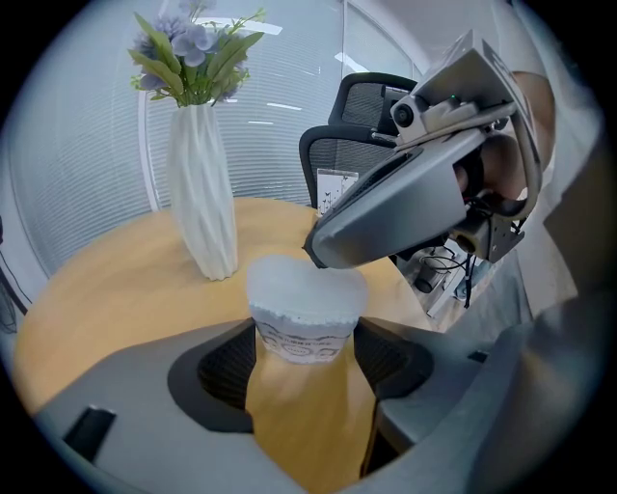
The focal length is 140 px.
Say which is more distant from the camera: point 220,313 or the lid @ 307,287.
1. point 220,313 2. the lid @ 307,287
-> 1.
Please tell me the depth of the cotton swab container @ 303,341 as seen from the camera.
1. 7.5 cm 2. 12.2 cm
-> 1.
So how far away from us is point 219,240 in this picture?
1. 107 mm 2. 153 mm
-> 2.
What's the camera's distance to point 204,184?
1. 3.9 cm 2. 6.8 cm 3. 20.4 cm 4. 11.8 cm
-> 4.
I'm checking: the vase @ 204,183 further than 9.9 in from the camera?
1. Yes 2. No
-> 2.
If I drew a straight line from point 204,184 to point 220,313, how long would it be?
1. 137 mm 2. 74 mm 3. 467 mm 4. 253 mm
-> 1.
